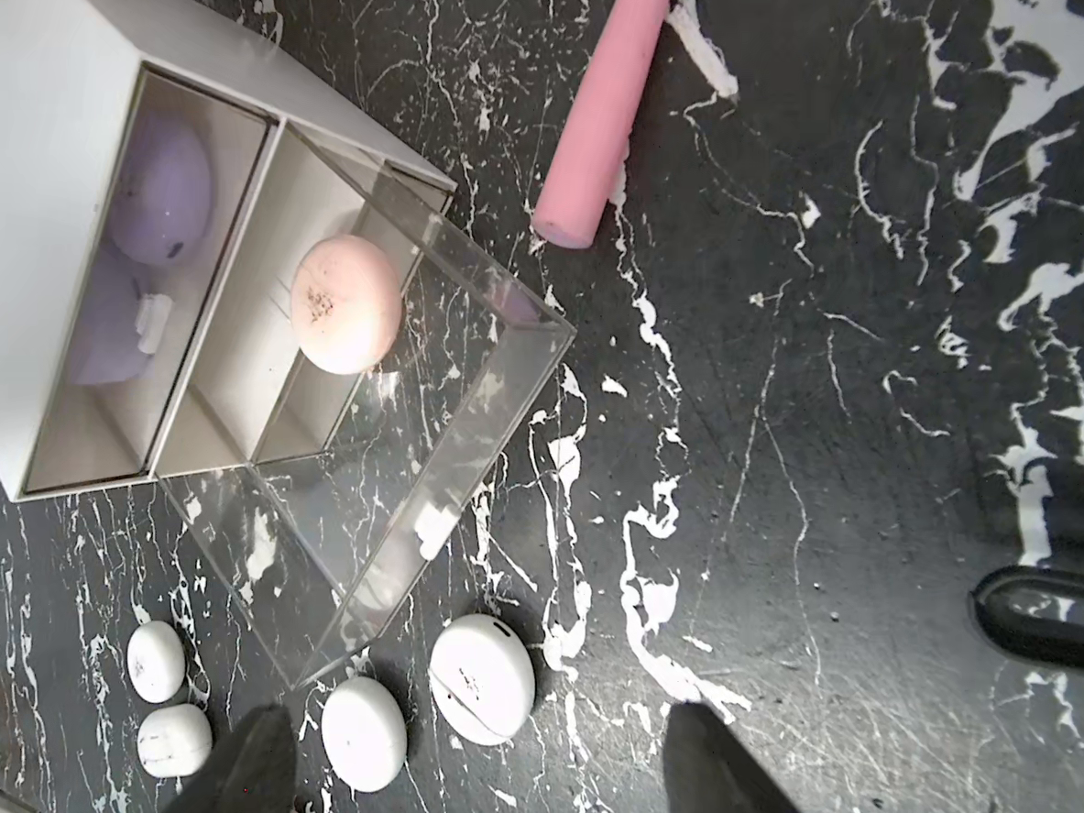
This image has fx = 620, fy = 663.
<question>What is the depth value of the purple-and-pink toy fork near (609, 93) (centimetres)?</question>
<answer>roughly 22.5 centimetres</answer>
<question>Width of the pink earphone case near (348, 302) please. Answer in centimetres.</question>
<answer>roughly 4.2 centimetres</answer>
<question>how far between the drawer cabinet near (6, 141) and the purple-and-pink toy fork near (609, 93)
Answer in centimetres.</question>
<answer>roughly 22.3 centimetres</answer>
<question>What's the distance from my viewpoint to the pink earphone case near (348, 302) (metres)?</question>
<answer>roughly 0.231 metres</answer>
